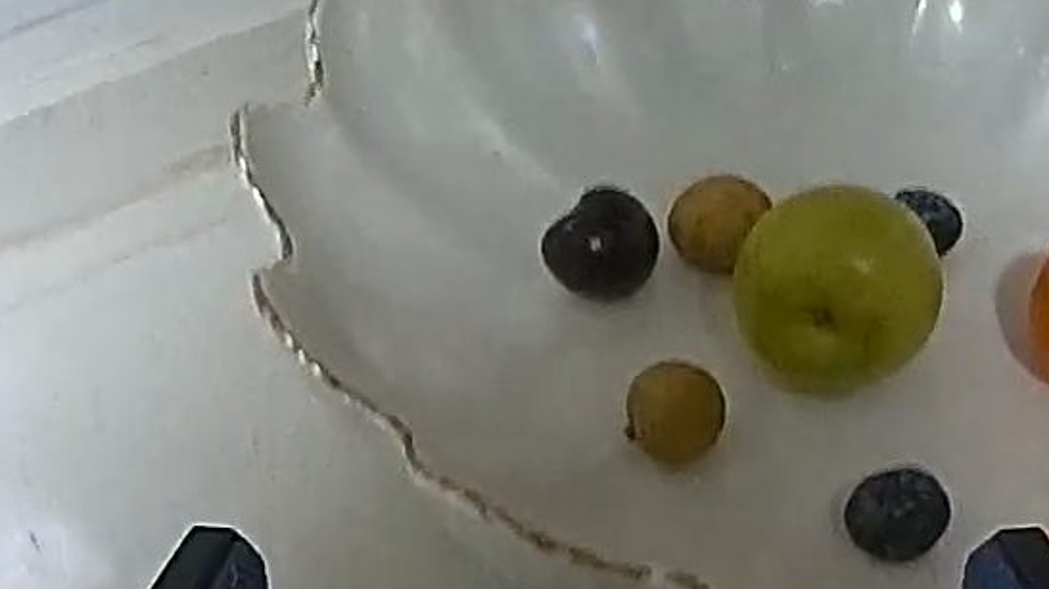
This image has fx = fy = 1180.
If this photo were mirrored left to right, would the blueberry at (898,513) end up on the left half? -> yes
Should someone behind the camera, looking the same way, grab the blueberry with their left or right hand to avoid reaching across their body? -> right
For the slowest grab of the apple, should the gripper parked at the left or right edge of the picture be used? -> left
